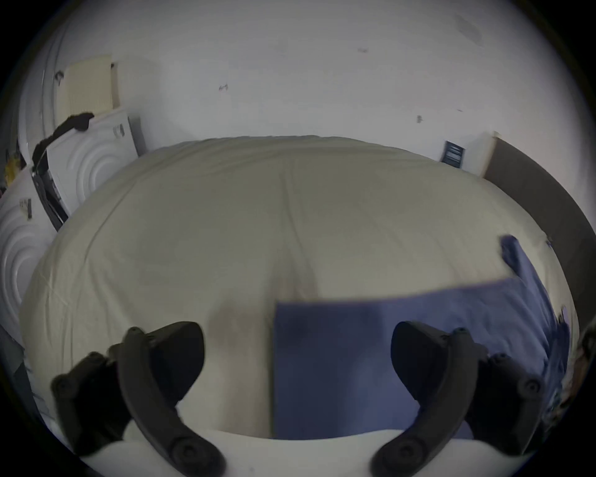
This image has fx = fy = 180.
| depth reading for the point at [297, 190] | 30.9 cm |
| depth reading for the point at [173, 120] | 67.9 cm |
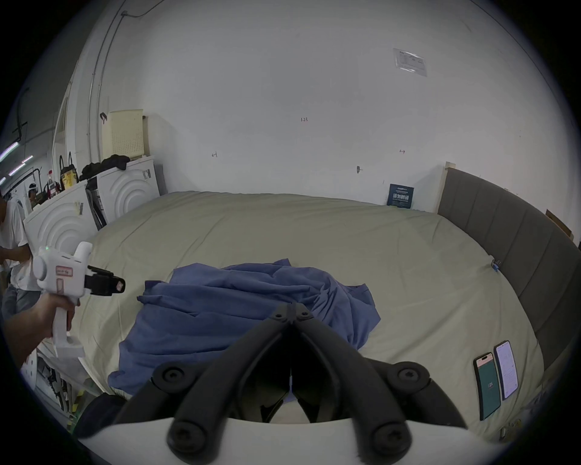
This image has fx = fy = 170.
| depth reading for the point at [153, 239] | 55.4 cm |
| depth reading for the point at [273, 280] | 34.5 cm |
